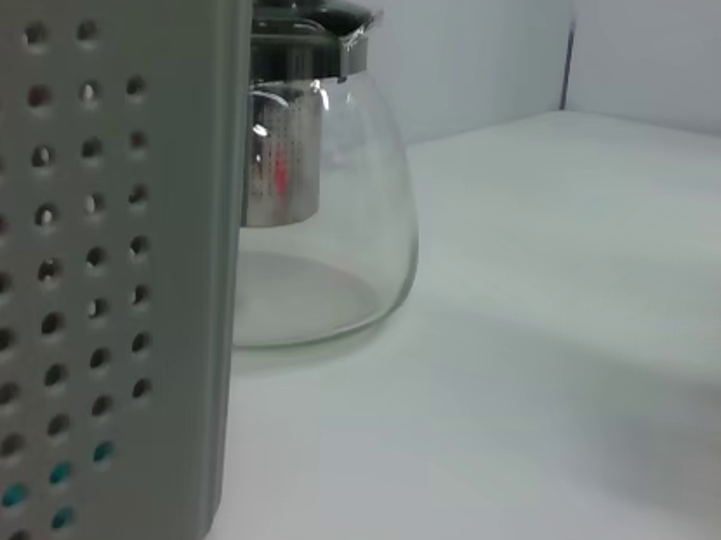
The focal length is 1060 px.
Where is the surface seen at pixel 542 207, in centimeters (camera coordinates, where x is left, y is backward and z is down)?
(-10.2, -58.7, -3.5)

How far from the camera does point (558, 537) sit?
0.927ft

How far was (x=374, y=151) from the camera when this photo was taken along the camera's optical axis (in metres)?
0.382

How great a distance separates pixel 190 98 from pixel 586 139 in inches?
23.16

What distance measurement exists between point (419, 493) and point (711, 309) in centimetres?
20.7

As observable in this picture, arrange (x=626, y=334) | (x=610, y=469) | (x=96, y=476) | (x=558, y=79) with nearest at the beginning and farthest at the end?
(x=96, y=476)
(x=610, y=469)
(x=626, y=334)
(x=558, y=79)

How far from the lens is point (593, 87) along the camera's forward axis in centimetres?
85.2

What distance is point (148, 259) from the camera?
0.693 feet

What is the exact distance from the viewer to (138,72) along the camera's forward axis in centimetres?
19.7

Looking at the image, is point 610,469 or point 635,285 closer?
point 610,469

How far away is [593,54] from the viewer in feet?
2.776

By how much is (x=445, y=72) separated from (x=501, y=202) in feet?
0.542

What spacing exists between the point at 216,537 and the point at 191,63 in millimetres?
130

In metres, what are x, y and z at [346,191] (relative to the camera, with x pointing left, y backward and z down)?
(0.005, -0.377, -0.028)

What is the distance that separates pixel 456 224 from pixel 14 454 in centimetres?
37.5

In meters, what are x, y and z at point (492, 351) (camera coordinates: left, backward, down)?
(-0.050, -0.397, 0.031)

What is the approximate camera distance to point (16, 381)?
193 millimetres

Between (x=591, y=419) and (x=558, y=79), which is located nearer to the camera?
(x=591, y=419)

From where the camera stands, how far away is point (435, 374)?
0.376 metres

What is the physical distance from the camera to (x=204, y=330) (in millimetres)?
231

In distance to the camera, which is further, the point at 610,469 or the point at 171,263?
the point at 610,469

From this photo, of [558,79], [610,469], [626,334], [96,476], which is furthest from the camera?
[558,79]

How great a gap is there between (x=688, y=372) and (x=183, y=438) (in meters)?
0.222
